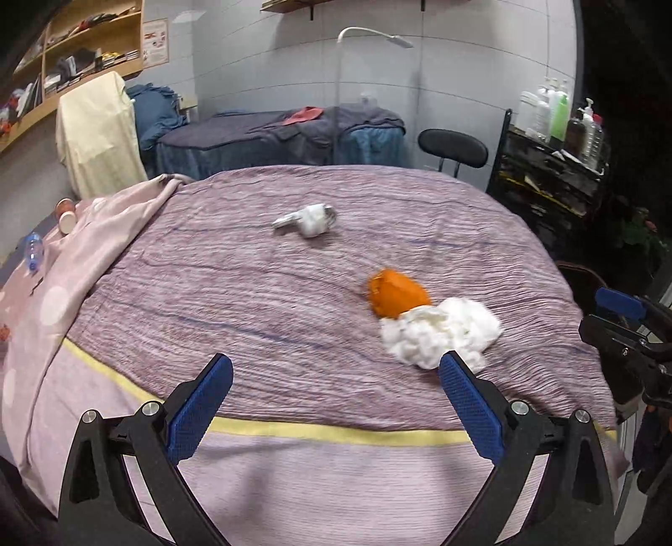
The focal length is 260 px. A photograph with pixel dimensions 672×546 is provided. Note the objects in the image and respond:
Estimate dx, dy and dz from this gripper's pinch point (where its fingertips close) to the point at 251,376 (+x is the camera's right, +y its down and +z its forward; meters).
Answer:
(-0.060, 0.031, 0.036)

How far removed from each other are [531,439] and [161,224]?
0.523 m

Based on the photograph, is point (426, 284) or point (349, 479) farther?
point (426, 284)

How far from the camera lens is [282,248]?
28.6 centimetres

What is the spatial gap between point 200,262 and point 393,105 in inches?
49.85

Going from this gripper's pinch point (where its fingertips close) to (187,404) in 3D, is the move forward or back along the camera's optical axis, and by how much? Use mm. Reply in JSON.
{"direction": "back", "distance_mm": 62}

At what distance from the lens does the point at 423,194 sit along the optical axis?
1.154ft

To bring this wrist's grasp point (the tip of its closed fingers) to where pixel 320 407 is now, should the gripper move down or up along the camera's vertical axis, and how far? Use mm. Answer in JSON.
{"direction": "down", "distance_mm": 45}

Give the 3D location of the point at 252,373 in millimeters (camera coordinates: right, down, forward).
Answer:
(-60, 64, 168)

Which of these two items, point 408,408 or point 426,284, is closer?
point 408,408

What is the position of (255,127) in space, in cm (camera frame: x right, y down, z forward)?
(-31.7, -60.2, 83.9)

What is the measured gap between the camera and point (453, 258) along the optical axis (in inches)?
11.03

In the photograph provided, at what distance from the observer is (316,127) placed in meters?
0.711

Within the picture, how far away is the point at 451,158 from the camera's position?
894 mm

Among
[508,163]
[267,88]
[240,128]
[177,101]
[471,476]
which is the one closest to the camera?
[471,476]

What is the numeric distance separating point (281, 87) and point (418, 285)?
1.787 meters

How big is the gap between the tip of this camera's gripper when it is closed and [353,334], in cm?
9.6

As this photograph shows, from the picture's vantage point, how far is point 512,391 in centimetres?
15.0

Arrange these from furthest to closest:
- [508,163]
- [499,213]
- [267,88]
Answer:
[267,88] → [508,163] → [499,213]

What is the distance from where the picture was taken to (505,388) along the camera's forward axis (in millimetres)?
156

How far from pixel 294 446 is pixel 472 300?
0.222 metres

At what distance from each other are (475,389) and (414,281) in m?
0.207

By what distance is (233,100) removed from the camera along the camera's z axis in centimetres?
166.5

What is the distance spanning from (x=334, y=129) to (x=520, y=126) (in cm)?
64.8

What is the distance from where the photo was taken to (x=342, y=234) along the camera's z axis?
294 millimetres

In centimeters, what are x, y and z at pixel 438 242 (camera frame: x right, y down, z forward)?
(12.2, -4.8, 29.2)

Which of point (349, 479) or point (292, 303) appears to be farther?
point (292, 303)
